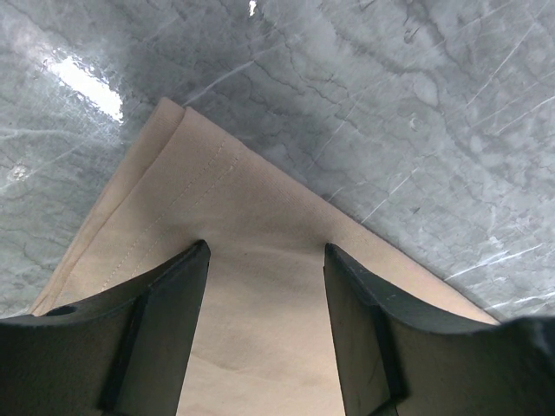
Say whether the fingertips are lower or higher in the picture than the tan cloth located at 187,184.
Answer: The fingertips are lower in the picture.
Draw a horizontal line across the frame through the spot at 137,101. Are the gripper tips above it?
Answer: No.
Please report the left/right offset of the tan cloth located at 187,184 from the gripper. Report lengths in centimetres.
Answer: It's 3 centimetres to the left.
